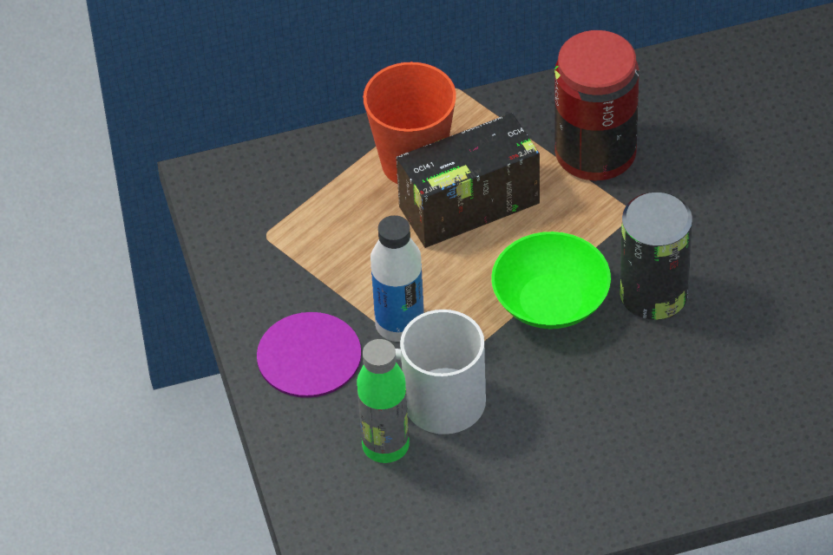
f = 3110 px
Judging from the image, how far is the coaster seen at (309,355) from the mug seen at (443,371)?
A. 0.25 meters
B. 0.07 meters
C. 0.49 meters
D. 0.13 meters
D

Let me know the depth of the can seen at (655,255).
A. 5.07 meters
B. 8.79 meters
C. 2.93 meters
C

How distant is the bottle seen at (396,278) from the spot at (139,126)?
A. 0.18 meters
B. 0.78 meters
C. 0.37 meters
D. 1.65 meters
B

